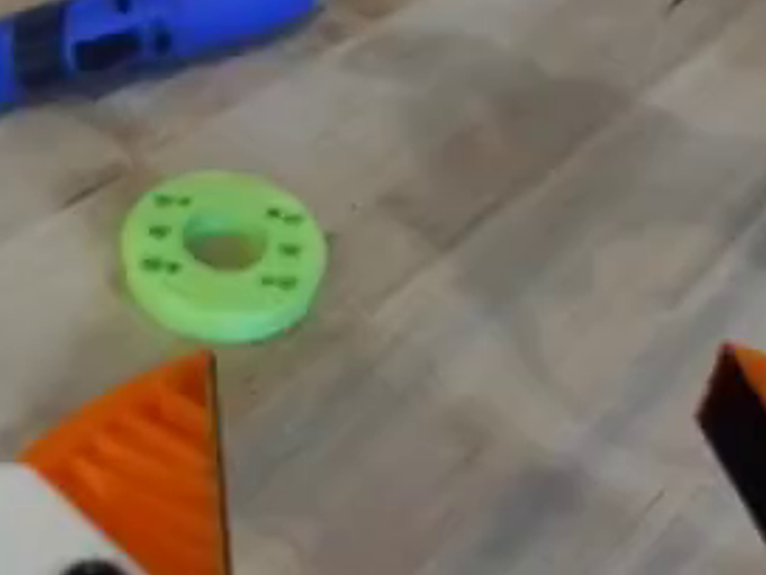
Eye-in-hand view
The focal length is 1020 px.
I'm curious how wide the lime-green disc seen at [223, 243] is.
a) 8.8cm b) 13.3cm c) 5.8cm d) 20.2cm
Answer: a
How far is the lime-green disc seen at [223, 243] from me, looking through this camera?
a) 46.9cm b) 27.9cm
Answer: a
